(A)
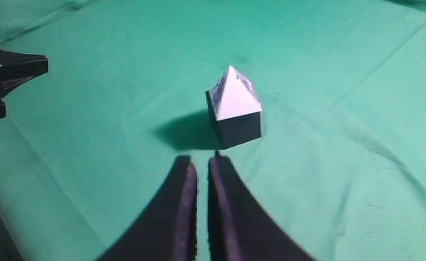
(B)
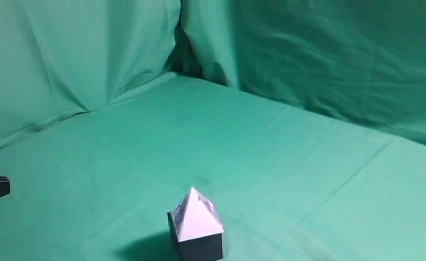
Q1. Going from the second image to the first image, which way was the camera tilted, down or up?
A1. down

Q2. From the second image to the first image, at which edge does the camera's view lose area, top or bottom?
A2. top

